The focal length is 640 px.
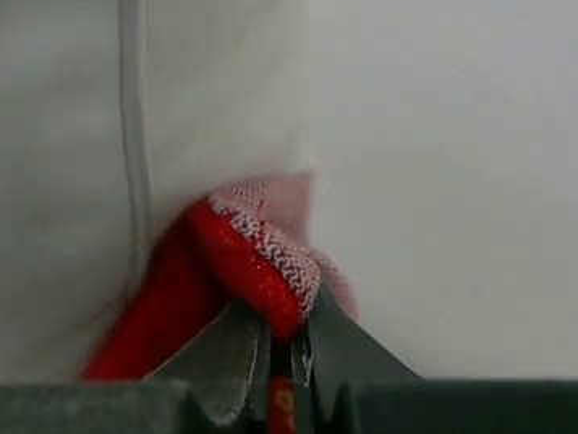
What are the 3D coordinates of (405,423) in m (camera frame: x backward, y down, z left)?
(-0.034, 0.011, -0.006)

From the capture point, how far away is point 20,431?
3.3 centimetres

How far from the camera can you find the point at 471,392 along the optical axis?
0.116 feet

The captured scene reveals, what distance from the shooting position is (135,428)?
0.034 metres

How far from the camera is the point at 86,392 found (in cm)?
3.5

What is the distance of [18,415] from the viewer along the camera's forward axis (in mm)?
34

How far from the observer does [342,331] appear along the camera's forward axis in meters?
0.099

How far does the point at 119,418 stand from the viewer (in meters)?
0.034

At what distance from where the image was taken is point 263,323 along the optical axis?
107mm

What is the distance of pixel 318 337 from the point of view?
97 mm
